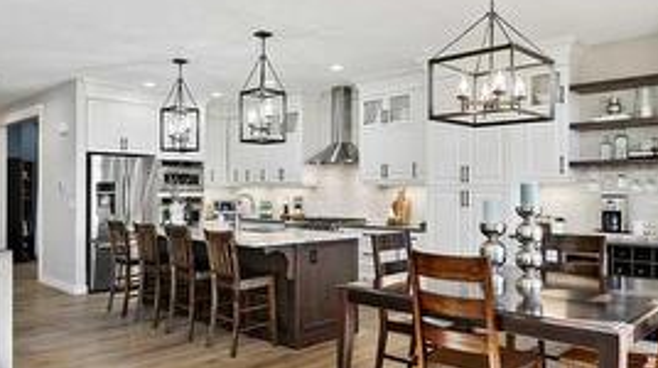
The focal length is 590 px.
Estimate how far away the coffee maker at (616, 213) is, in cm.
514.8
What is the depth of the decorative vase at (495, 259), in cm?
298.6
